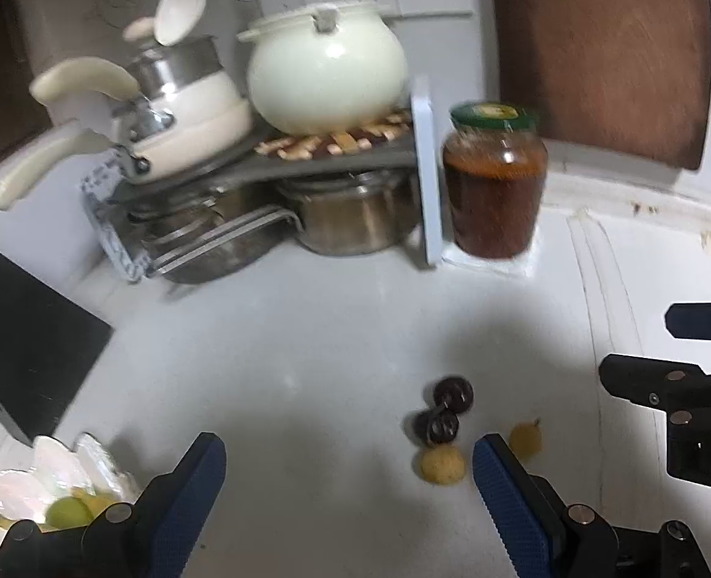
Could you check if the surface at 613,142 is closer to the camera than 20 centimetres? Yes or no? no
Next, the distance between the surface at 254,576 and the surface at 238,497. No need to be exact. Write numbers in words. six centimetres
From this vantage point, how far off is the surface at 186,321? No need to be exact. Write numbers in words. thirty-seven centimetres
Work out which of the surface at 460,39 and the surface at 280,28 is closer to the camera. the surface at 280,28
In terms of distance to the camera, which is greater: the surface at 254,576 or the surface at 238,497? the surface at 238,497
